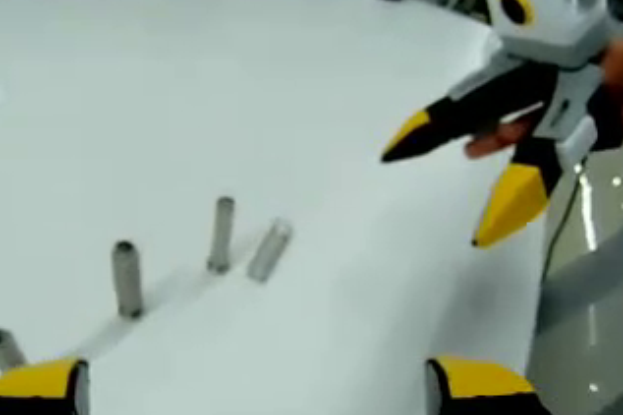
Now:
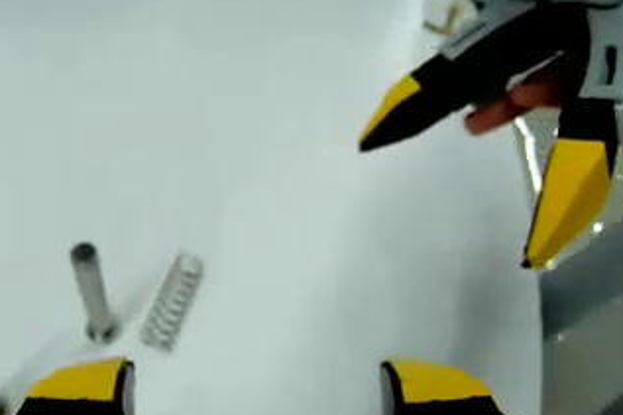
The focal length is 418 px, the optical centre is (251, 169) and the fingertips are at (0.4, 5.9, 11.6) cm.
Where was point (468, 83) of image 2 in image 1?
[467, 119]
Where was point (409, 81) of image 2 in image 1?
[422, 114]
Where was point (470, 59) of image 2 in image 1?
[470, 101]
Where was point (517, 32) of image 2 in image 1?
[508, 83]
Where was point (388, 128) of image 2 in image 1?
[403, 147]
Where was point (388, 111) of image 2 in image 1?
[404, 135]
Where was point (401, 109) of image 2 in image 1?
[414, 134]
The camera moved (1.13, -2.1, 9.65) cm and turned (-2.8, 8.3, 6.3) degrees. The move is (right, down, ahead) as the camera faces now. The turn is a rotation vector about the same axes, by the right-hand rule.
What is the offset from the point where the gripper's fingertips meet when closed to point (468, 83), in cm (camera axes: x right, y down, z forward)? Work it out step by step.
In image 1: (467, 119)
Lens distortion: too large to triangulate
Depth by eye ≈ 19.7 cm
Right of the camera ≈ 11.5 cm
Down from the camera ≈ -4.6 cm
From the fingertips = (right, down, depth) − fingertips = (11.5, -4.6, 19.7) − (0.4, 5.9, 11.6) = (11.1, -10.5, 8.1) cm
Would closing now pinch that exact spot? no
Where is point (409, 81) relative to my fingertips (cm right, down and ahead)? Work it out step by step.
In image 1: (422, 114)
Lens distortion: too large to triangulate
Depth by eye ≈ 20.8 cm
Right of the camera ≈ 8.4 cm
Down from the camera ≈ -4.7 cm
From the fingertips = (right, down, depth) − fingertips = (8.4, -4.7, 20.8) − (0.4, 5.9, 11.6) = (8.0, -10.6, 9.2) cm
Would closing now pinch that exact spot? no
